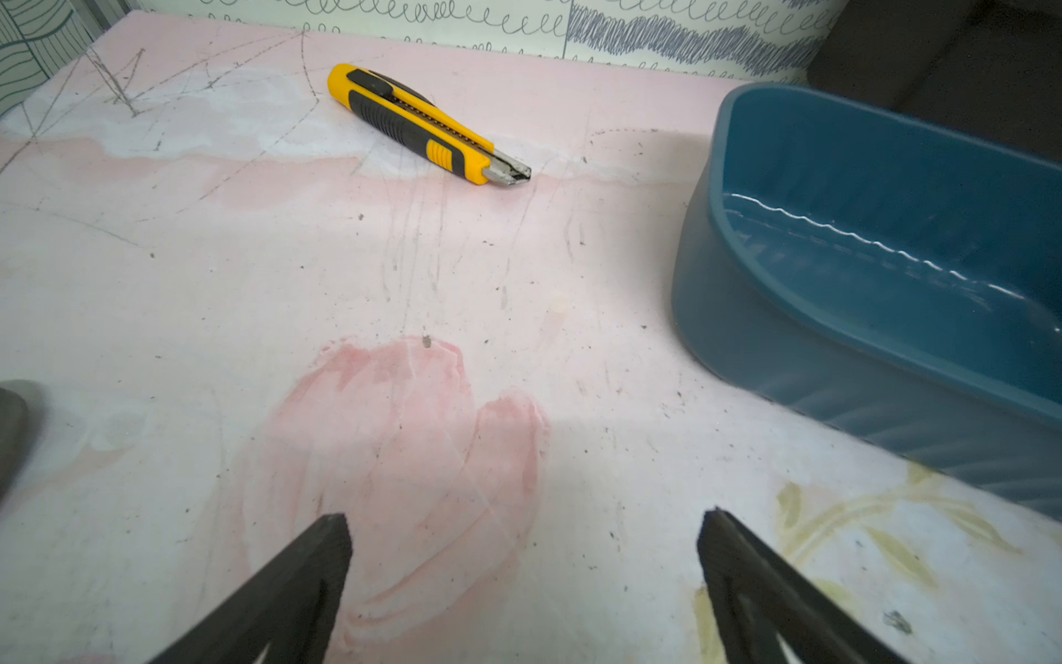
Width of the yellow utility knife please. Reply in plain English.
To grasp the yellow utility knife, the gripper must open about 1.2 in.
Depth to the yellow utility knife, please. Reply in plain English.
From the viewpoint of this photo, the yellow utility knife is 9.1 in away.
